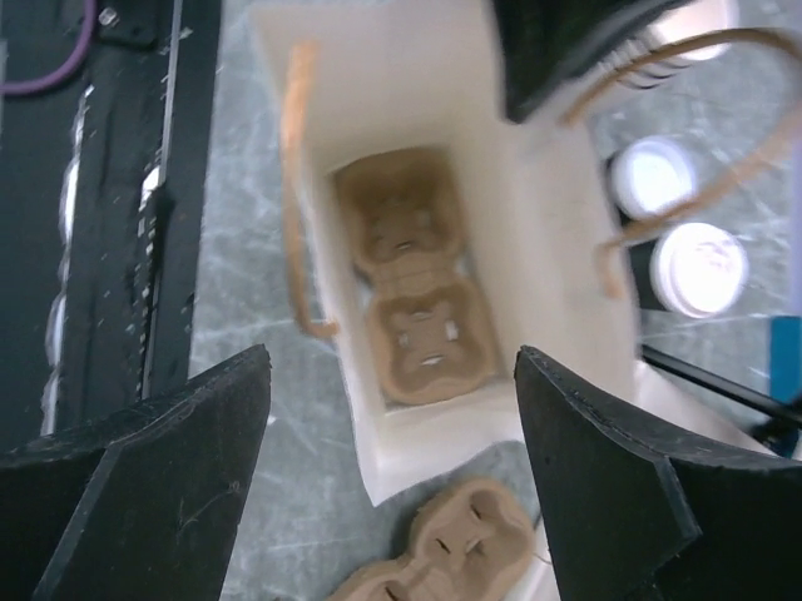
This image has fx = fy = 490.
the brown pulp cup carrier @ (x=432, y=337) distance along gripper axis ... 16 cm
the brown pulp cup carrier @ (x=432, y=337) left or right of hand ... right
